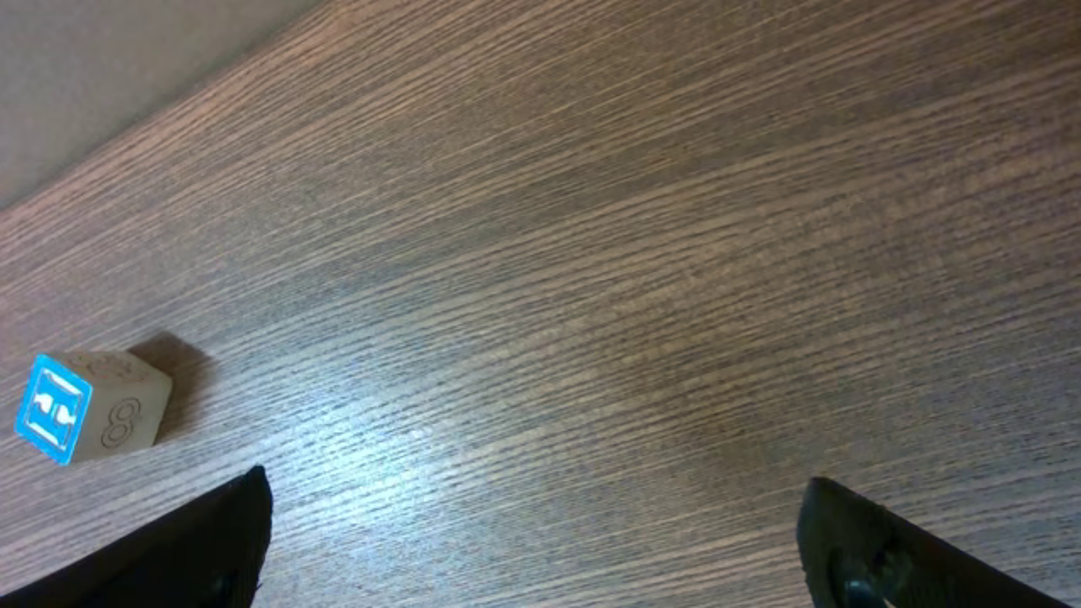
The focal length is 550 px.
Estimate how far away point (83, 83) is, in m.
0.197
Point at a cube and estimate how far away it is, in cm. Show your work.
Pixel: (95, 397)
Edge pixels: (93, 352), (93, 456)
Size in the image = 456 − 352 = 104 px
Real size ≈ 3.6 cm
Depth = focal length × real size ÷ size in the image = 550 × 3.6 ÷ 104 = 19.0 cm
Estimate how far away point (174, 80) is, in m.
0.206
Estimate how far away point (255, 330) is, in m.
0.195
